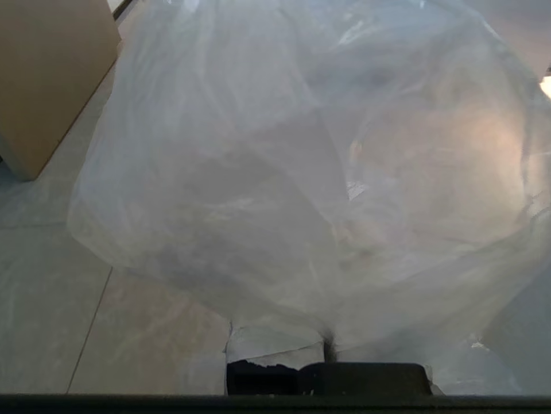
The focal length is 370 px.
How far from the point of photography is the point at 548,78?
4.586 ft

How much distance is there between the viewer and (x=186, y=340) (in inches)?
30.88

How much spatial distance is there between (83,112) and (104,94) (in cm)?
13.2

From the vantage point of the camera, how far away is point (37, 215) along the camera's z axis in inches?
43.96

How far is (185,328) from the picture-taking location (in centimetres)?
80.4

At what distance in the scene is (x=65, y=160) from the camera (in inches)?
51.65

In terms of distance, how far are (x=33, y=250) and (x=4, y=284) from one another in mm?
110

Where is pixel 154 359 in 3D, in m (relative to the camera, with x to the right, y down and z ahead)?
(-0.250, 0.315, 0.762)

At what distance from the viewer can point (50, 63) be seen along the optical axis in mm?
1357

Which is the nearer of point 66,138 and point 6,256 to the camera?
point 6,256

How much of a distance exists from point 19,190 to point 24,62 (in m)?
0.424

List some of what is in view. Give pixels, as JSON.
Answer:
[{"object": "trash bag", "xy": [330, 167]}]

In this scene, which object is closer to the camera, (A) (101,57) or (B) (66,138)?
(B) (66,138)

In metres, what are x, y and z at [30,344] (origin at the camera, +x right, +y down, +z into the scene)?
(-0.542, 0.303, 0.813)

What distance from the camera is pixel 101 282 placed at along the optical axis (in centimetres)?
91.4

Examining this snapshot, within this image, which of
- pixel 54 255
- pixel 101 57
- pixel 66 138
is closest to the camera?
pixel 54 255

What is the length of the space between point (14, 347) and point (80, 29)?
4.374 ft

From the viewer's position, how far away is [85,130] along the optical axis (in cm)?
140.4
